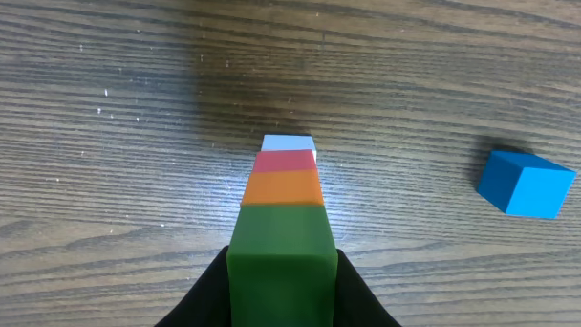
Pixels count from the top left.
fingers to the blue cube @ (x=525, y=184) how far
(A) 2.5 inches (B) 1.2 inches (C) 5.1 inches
C
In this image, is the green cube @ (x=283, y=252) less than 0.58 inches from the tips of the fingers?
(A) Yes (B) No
B
